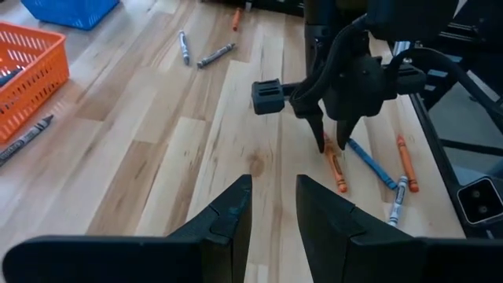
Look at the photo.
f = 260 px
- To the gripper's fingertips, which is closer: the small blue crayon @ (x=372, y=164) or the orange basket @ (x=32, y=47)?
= small blue crayon
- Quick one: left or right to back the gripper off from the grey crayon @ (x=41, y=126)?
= right
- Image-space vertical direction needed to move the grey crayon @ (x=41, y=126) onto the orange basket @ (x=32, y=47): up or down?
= up
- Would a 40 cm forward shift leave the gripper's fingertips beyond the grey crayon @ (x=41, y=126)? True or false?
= true
